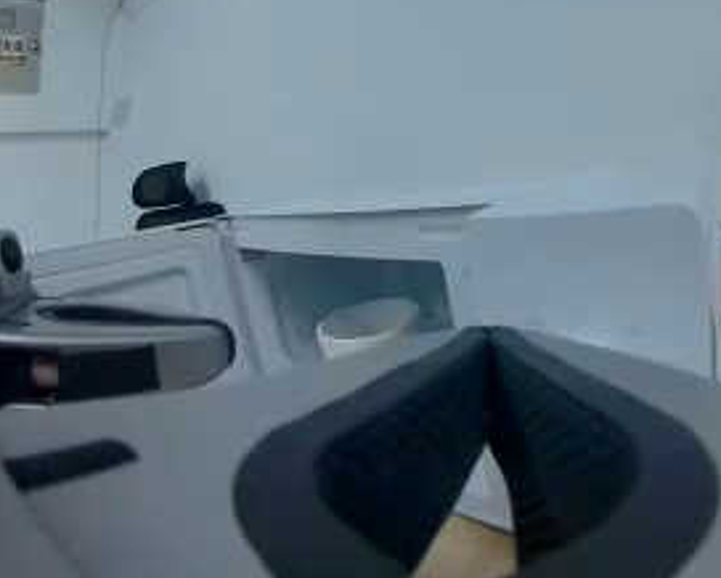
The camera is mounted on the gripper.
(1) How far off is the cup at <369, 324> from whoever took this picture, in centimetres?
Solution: 43.4 cm
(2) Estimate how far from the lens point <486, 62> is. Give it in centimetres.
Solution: 83.1 cm
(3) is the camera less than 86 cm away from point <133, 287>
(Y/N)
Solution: Y
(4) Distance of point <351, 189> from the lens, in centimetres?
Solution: 124.6 cm
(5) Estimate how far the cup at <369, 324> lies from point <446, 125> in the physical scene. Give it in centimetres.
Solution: 72.4 cm
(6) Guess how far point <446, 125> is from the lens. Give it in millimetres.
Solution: 964 mm
